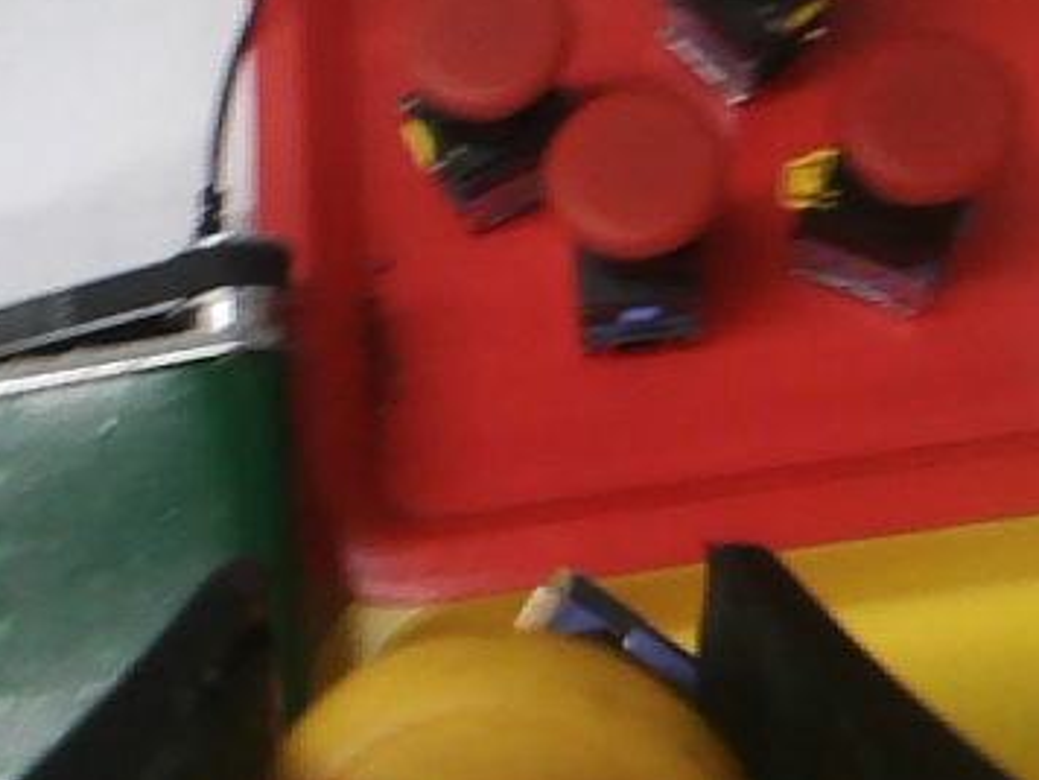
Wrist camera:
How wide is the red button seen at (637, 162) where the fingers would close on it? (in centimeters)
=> roughly 3.7 centimeters
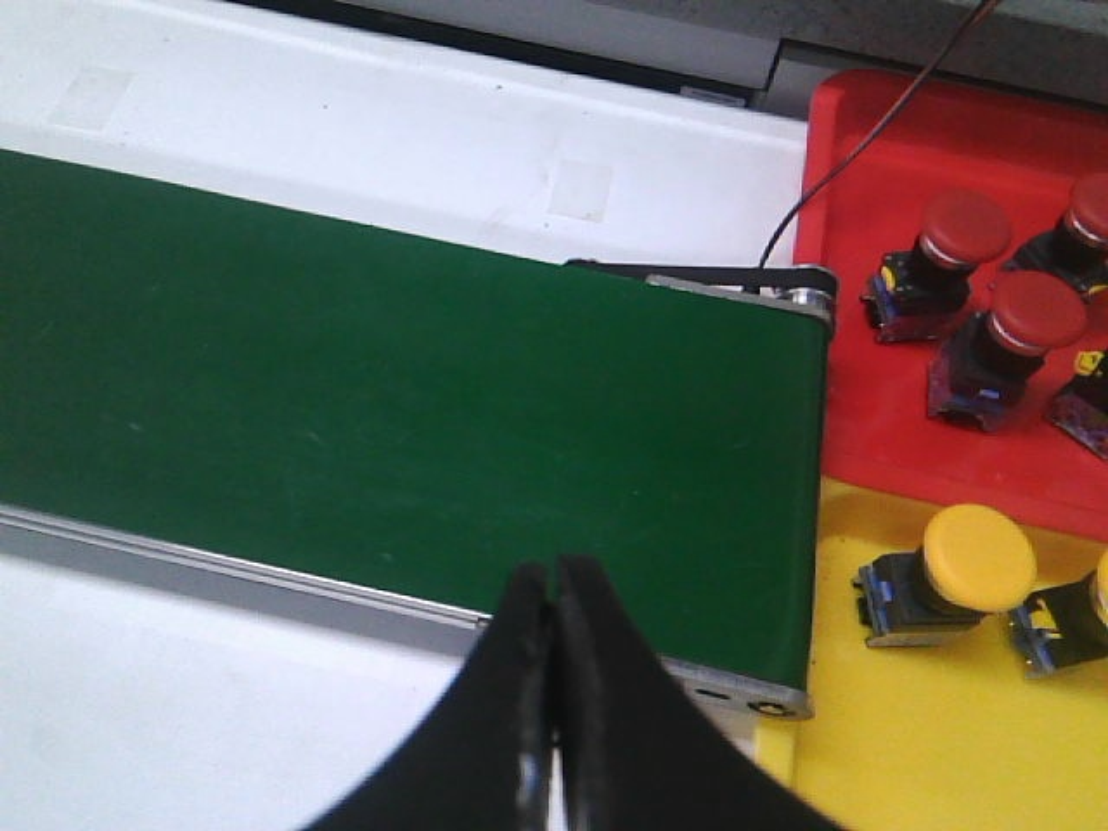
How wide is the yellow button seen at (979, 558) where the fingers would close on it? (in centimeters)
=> roughly 3.7 centimeters
